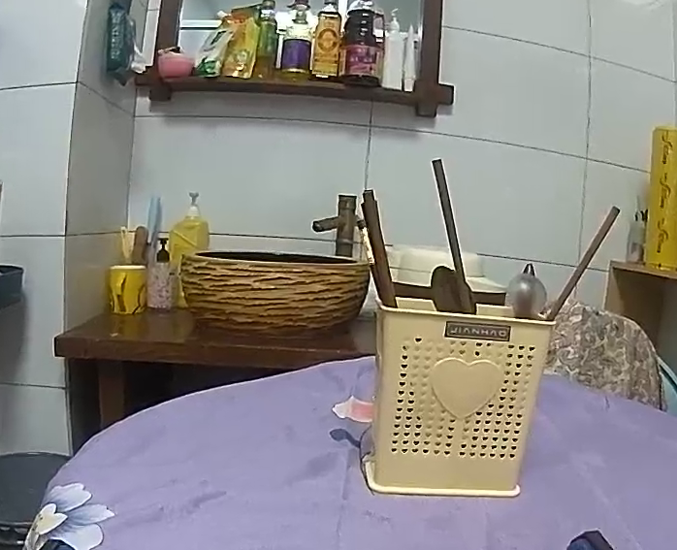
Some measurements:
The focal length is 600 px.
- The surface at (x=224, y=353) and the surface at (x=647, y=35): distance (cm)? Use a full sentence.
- Measured point to point, the surface at (x=224, y=353) and the surface at (x=647, y=35) are 148.2 centimetres apart.
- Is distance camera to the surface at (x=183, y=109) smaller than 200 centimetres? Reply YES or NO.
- YES
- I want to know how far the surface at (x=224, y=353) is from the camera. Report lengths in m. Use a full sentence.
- The range from the camera to the surface at (x=224, y=353) is 1.015 metres.
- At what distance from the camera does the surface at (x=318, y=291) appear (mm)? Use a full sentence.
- Looking through the camera, the surface at (x=318, y=291) is about 1080 millimetres away.
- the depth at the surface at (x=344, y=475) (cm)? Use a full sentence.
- The surface at (x=344, y=475) has a depth from the camera of 49.0 centimetres.
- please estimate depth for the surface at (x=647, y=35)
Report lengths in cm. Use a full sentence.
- Seen from the camera, the surface at (x=647, y=35) lies at a depth of 149.2 centimetres.
